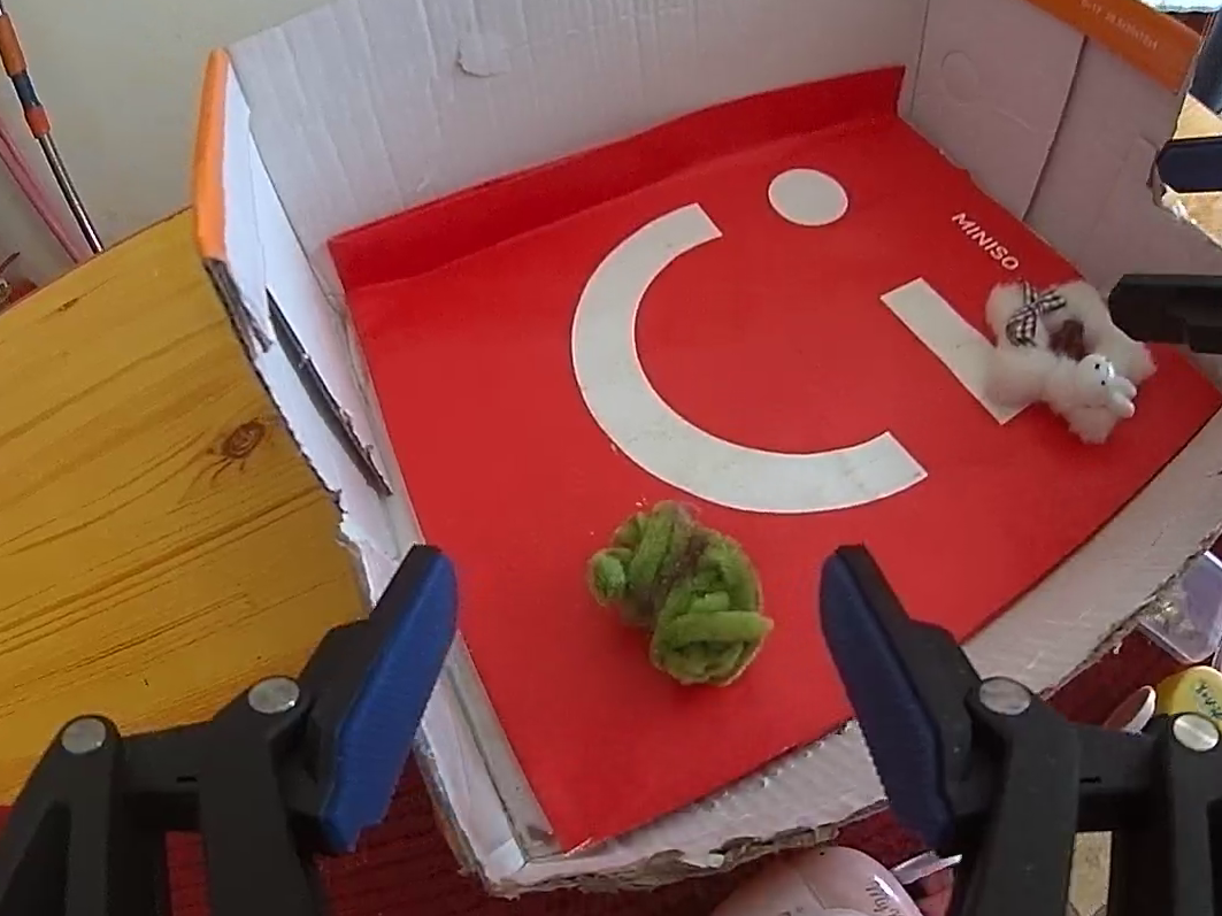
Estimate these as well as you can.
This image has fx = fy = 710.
Of the yellow cap seen at column 1200, row 687 and the cut-down cardboard box seen at column 428, row 86, the one in front from the camera's view is the yellow cap.
The longest side of the fuzzy green scrunchie seen at column 677, row 578 is approximately 4.3cm.
The depth of the fuzzy green scrunchie seen at column 677, row 578 is 15.1cm.
A grasp on the fuzzy green scrunchie seen at column 677, row 578 requires a jaw opening of about 2.8cm.
